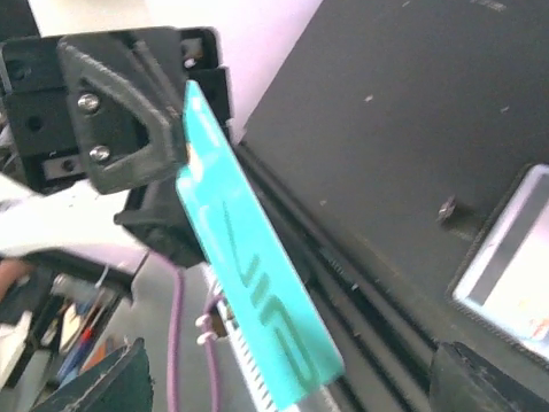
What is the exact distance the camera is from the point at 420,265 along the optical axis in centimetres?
31.3

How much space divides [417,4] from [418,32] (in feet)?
0.144

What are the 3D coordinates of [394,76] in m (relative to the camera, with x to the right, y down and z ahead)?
(0.114, -0.123, 0.428)

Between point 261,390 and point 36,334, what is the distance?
1.083 metres

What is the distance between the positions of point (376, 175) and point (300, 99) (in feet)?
0.705

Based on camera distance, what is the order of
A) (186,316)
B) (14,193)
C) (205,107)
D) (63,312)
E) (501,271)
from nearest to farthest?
(205,107) < (501,271) < (14,193) < (186,316) < (63,312)

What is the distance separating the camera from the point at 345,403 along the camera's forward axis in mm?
311

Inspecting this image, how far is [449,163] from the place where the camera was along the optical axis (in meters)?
0.330

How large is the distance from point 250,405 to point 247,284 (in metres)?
0.311

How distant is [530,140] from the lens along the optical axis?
28.4cm

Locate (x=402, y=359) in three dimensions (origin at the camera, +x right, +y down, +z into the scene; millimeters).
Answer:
(84, 101, 291)

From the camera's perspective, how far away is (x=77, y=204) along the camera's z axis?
0.422 m

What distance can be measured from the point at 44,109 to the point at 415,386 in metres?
0.254

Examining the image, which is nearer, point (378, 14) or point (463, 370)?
point (463, 370)

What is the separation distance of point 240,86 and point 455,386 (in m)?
0.688

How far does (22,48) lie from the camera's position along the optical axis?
0.174m

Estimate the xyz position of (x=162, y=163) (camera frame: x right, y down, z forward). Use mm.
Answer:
(-37, -14, 148)

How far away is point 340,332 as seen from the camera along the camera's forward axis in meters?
0.344

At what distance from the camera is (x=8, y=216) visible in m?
0.450

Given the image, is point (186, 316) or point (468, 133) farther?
point (186, 316)

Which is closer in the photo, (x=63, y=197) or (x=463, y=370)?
(x=463, y=370)

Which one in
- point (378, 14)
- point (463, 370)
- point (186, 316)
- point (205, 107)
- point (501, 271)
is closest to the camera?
point (463, 370)

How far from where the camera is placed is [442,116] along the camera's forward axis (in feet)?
1.166
